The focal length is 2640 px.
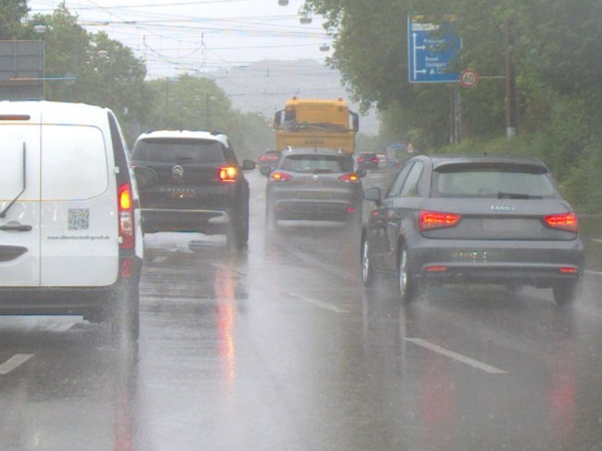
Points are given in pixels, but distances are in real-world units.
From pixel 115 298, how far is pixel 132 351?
1.40ft

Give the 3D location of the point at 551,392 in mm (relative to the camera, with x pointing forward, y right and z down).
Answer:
(23746, 2231, 1482)

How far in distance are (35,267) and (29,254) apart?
10 centimetres

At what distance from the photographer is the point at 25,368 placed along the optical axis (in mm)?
18339

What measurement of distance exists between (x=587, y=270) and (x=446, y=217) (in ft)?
4.37

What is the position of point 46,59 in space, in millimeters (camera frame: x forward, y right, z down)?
(18441, -1776, -1152)

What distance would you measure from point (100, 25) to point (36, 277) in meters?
1.81

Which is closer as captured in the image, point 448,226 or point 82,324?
point 82,324

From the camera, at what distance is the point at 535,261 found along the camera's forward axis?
2368cm

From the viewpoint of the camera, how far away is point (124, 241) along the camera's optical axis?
60.8ft

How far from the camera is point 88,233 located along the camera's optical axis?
60.6ft

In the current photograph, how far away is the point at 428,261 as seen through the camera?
2443cm

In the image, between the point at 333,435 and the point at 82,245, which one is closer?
the point at 333,435

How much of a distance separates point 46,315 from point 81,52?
186 centimetres

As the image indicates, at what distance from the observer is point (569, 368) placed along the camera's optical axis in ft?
78.1

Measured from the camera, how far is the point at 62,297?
18.5 m

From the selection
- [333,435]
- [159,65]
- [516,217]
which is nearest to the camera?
[333,435]

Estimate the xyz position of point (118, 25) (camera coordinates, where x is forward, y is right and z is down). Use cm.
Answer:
(1854, -128, -140)

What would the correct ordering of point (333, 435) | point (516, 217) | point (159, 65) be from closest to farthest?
point (333, 435) → point (159, 65) → point (516, 217)

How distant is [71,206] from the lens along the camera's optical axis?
60.6 ft

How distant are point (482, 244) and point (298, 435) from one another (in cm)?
1032

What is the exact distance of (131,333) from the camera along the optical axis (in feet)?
60.6

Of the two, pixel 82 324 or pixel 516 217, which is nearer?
pixel 82 324
